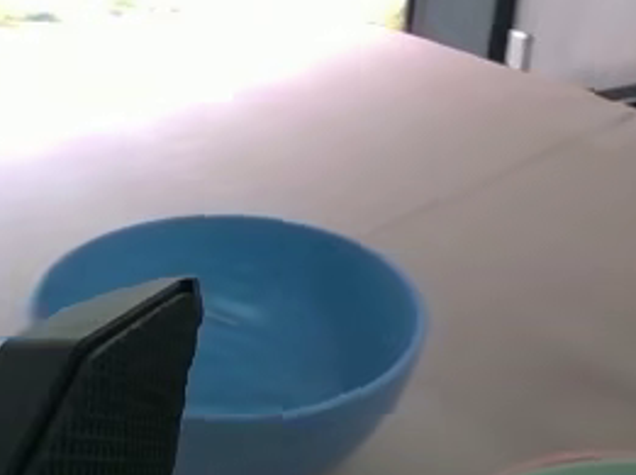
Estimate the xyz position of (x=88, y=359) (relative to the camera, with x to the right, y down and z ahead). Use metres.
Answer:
(-0.017, 0.009, 0.077)

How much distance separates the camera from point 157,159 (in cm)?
58.6

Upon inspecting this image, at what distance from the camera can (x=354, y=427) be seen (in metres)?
0.31

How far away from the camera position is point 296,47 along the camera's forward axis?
2.715 feet

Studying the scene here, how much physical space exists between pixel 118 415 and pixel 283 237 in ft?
1.03

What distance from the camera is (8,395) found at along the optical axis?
73 millimetres

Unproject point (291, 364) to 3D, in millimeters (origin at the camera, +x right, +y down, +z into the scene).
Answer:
(-10, 50, 385)

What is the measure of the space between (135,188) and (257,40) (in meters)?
0.33

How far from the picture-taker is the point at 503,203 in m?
0.56

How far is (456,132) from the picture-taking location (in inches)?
26.36

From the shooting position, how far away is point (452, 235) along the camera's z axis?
519mm

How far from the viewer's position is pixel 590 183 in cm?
60.1

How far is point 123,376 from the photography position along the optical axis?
0.269ft

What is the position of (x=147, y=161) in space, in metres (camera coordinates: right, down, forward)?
(-0.098, -0.045, 0.582)
